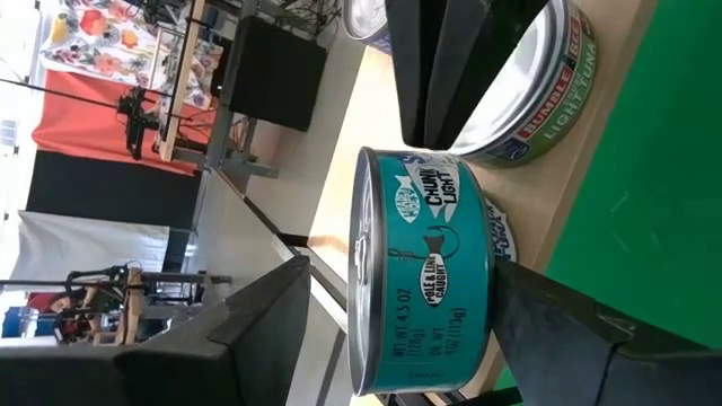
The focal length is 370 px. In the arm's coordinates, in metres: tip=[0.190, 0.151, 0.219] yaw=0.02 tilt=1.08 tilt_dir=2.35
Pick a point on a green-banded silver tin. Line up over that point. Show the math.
Green-banded silver tin: pixel (530, 84)
Where the gripper would land: (397, 269)
Gap right in the picture: about 0.029 m
Gap up in the picture: about 0.070 m
Picture right, in the arm's axes = (cos(yaw), sin(yaw)) = (cos(0.02), sin(0.02)) = (1.000, 0.020)
Picture up, in the arm's axes = (-sin(yaw), cos(yaw)) = (-0.020, 1.000)
Move = gap right * picture right + gap up * picture up = 0.029 * (1.000, 0.020) + 0.070 * (-0.020, 1.000) = (0.028, 0.071) m
Target = tip + move = (0.190, 0.151) + (0.028, 0.071) = (0.218, 0.222) m
Distance to move = sqrt(0.028^2 + 0.071^2) = 0.076 m
Already lined up (within 0.02 m)? 0.076 >= 0.02, so no
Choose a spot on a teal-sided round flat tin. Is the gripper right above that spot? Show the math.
Teal-sided round flat tin: pixel (423, 281)
Where the gripper would land: (397, 269)
Gap right in the picture: about 0.017 m
Gap up in the picture: about -0.005 m
Picture right, in the arm's axes = (cos(yaw), sin(yaw)) = (cos(0.02), sin(0.02)) = (1.000, 0.020)
Picture up, in the arm's axes = (-sin(yaw), cos(yaw)) = (-0.020, 1.000)
Move = gap right * picture right + gap up * picture up = 0.017 * (1.000, 0.020) + (-0.005) * (-0.020, 1.000) = (0.017, -0.005) m
Target = tip + move = (0.190, 0.151) + (0.017, -0.005) = (0.207, 0.146) m
Distance to move = sqrt(0.017^2 + (-0.005)^2) = 0.018 m
Lined up (within 0.02 m)? 0.018 < 0.02, so yes
